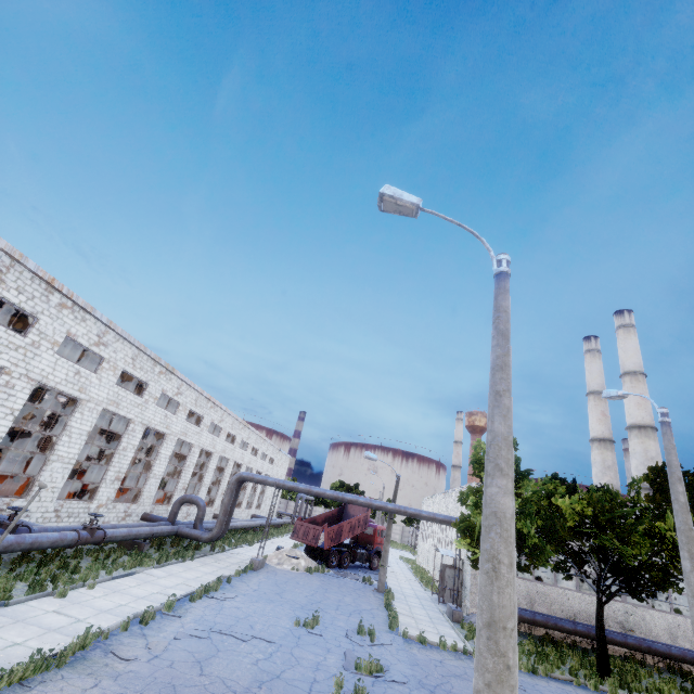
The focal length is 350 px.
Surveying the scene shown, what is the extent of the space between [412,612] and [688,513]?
1603cm

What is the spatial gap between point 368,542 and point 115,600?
24.1 m

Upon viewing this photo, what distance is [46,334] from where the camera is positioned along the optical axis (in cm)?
1655

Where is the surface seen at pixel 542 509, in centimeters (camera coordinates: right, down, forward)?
(1007, 834, 1786)

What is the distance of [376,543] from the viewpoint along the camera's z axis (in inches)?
1254

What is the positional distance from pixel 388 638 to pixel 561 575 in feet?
81.1

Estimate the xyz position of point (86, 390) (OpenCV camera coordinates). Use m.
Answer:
(-14.46, 2.43, 19.23)

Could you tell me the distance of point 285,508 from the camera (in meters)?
78.8

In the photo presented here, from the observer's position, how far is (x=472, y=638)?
55.6 feet

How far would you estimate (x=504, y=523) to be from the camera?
4.26 metres

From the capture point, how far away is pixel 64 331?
57.2ft

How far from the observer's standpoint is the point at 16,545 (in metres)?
12.2

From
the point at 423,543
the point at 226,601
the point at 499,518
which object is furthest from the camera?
the point at 423,543

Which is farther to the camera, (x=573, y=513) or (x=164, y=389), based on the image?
(x=164, y=389)

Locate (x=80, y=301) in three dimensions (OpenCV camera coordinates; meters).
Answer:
(-13.64, -2.31, 17.78)

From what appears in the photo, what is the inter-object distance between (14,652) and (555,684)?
1779 cm

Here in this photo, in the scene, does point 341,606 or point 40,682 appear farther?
point 341,606

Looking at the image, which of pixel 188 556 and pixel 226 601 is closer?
pixel 226 601

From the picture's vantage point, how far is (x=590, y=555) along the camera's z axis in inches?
674

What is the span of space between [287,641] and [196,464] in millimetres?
51986

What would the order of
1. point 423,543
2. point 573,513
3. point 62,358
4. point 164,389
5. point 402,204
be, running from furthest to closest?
point 423,543 > point 164,389 > point 62,358 > point 573,513 > point 402,204

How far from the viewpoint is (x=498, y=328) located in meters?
5.50

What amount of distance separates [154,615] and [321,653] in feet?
18.5
